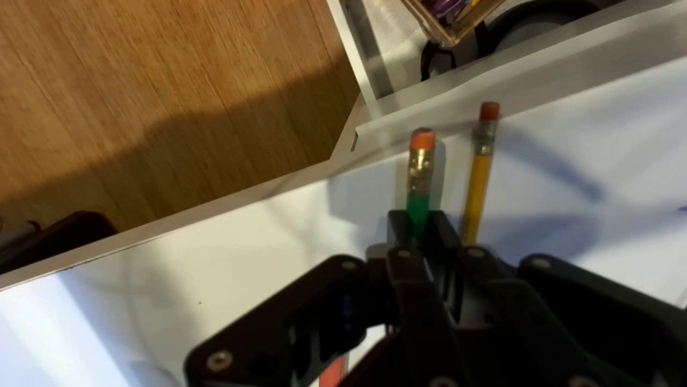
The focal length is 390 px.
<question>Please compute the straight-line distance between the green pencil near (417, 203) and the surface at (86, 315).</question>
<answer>203mm</answer>
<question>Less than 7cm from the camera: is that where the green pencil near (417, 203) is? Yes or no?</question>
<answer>no</answer>
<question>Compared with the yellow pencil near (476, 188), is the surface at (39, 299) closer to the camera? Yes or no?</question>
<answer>no</answer>
